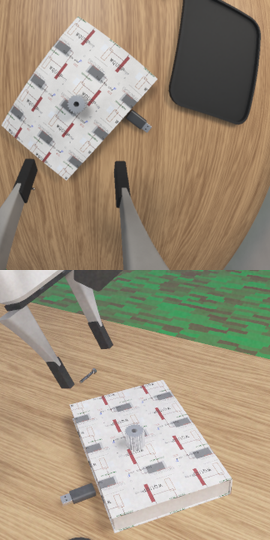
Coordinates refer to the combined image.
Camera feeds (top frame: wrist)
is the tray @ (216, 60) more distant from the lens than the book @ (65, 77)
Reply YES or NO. YES
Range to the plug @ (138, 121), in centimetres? Somewhere near 27 centimetres.
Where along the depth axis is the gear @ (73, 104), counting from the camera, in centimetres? I'd estimate 21 centimetres.
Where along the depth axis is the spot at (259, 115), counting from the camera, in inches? About 12 inches.
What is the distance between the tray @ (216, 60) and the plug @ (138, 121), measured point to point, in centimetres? Somewhere around 17 centimetres.
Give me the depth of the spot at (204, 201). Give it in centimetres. Close to 34 centimetres.
